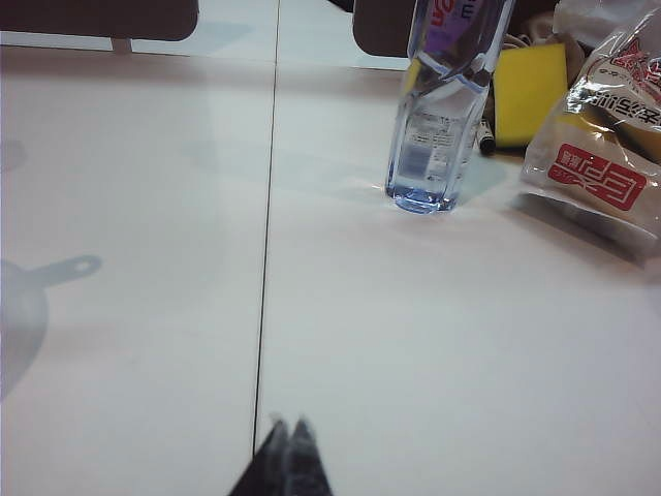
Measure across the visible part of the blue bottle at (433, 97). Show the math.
Physical size ~ 5.9 cm
Opposite edges: (403, 88), (481, 111)
Apparent size = sqrt((481 - 403)**2 + (111 - 88)**2) = 81 px
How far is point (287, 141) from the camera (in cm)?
46.2
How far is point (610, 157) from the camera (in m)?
0.340
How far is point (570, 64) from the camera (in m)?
0.473
